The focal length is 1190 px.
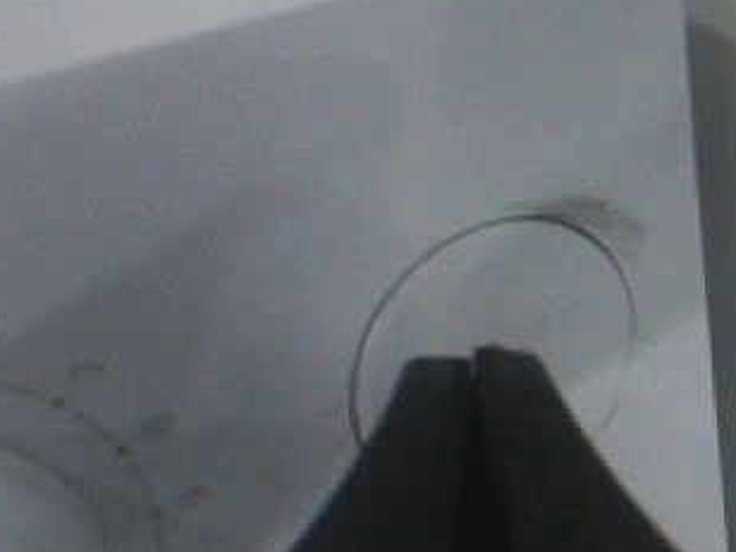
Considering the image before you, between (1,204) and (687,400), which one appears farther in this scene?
(687,400)

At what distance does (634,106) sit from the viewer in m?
0.130

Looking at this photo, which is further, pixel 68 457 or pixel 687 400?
pixel 687 400

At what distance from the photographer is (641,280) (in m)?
0.139

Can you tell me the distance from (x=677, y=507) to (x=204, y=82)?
8.6 centimetres

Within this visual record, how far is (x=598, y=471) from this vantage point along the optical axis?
0.309 ft

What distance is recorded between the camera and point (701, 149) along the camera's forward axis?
0.164 m

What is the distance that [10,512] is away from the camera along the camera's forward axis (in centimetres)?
10.8

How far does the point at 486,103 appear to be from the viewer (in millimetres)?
123

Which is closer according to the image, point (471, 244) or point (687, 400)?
point (471, 244)

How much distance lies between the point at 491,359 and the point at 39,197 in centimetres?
4.4

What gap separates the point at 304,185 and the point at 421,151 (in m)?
0.013

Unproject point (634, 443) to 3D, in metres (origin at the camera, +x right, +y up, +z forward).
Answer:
(0.033, -0.021, 0.149)

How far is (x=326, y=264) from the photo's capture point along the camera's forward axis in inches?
4.82

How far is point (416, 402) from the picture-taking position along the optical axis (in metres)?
0.105

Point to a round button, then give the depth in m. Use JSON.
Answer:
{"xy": [526, 285], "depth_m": 0.133}

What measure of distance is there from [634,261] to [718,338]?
0.149 ft

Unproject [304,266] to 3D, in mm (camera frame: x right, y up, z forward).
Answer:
(-6, 1, 122)
